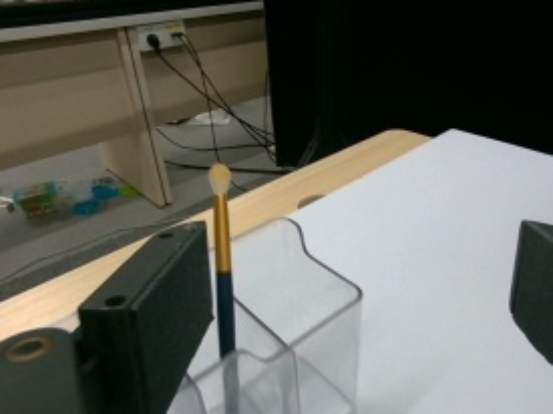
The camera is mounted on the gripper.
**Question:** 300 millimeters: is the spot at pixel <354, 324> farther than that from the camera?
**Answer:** no

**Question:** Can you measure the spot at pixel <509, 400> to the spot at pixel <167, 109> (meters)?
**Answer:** 1.622 meters

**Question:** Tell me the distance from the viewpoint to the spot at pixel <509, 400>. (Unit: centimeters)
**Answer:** 23.1 centimeters

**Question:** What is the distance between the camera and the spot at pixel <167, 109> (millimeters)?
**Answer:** 1690 millimeters

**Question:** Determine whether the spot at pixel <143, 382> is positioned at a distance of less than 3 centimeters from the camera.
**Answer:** no

